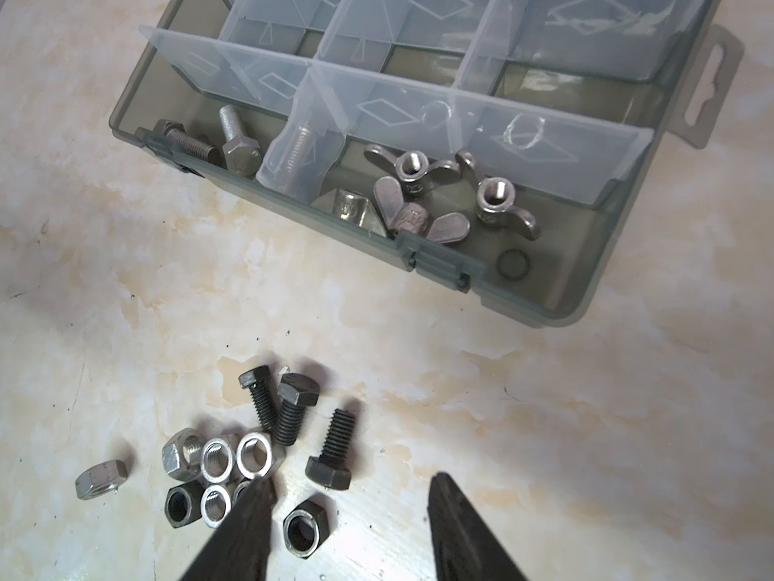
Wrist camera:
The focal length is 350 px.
Of the two ends of the x-interval covering the silver nut at [102, 477] and the black screw at [254, 380], which, left or right, is set by the black screw at [254, 380]?
Answer: right
Suppose wrapping paper unrolled sideways across the frame reached the silver nut at [102, 477] first and the black screw at [254, 380] second. Which edge, right or left, did it start at?
Answer: left
If this photo were flipped upside down, would the black screw at [254, 380] appear above the silver nut at [102, 477]?
Answer: no
